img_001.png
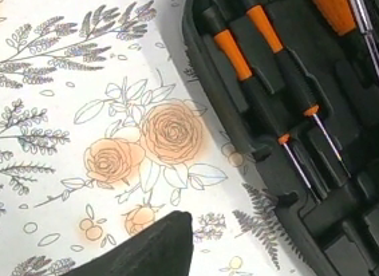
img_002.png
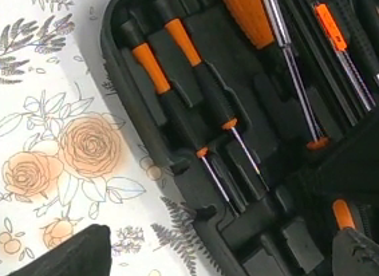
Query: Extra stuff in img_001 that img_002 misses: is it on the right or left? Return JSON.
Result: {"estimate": "left"}
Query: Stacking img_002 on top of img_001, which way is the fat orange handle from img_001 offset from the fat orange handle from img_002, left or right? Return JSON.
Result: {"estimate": "right"}
